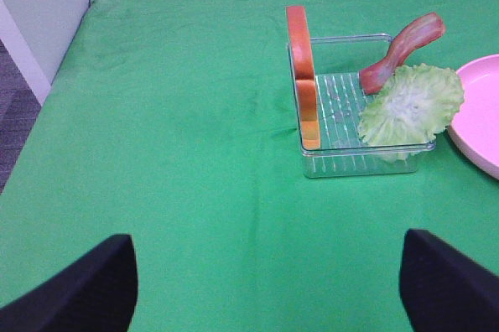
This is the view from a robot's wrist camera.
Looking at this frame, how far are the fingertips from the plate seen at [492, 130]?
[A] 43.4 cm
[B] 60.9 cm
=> [A] 43.4 cm
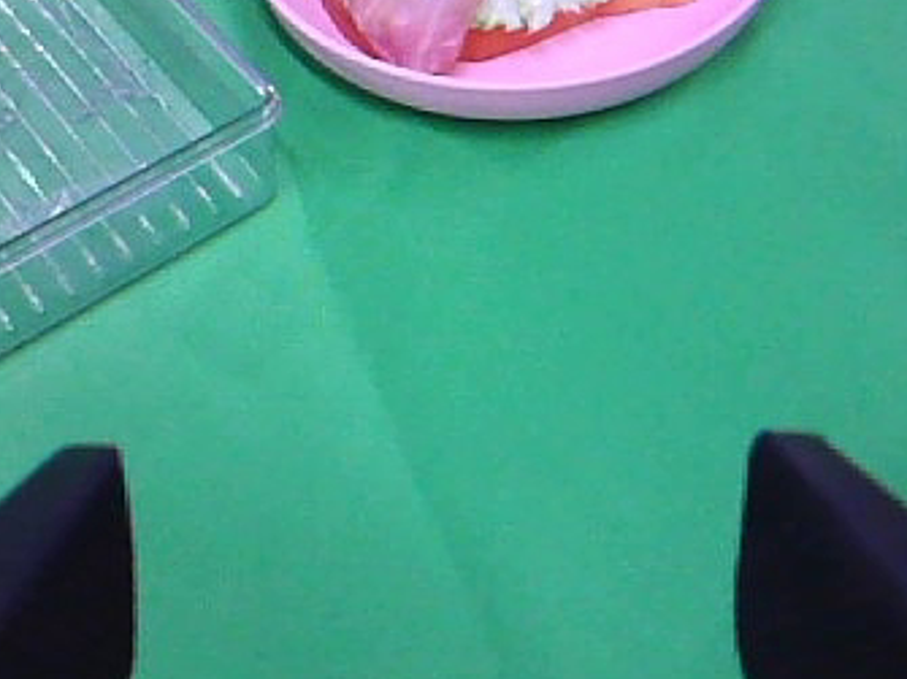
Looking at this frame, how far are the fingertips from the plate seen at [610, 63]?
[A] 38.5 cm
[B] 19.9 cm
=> [A] 38.5 cm
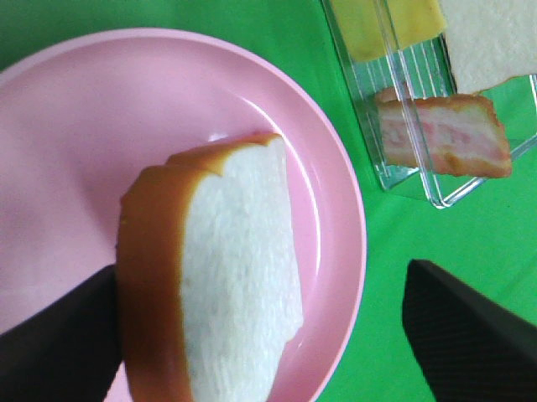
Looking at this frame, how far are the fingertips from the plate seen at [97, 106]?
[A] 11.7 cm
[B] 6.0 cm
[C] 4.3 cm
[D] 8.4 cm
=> [A] 11.7 cm
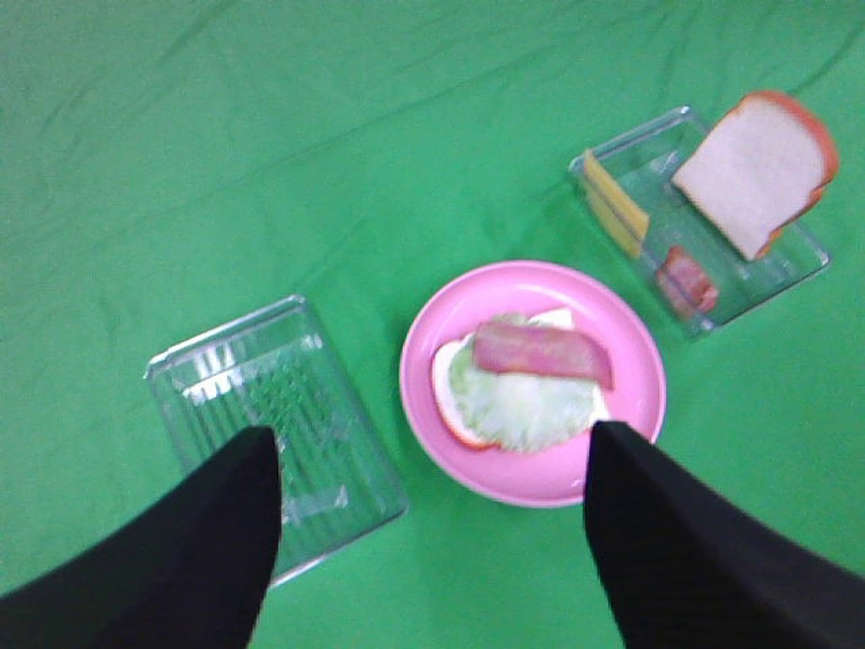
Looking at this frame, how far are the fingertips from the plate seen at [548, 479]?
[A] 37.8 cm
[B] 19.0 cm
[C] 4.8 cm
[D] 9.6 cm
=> [A] 37.8 cm
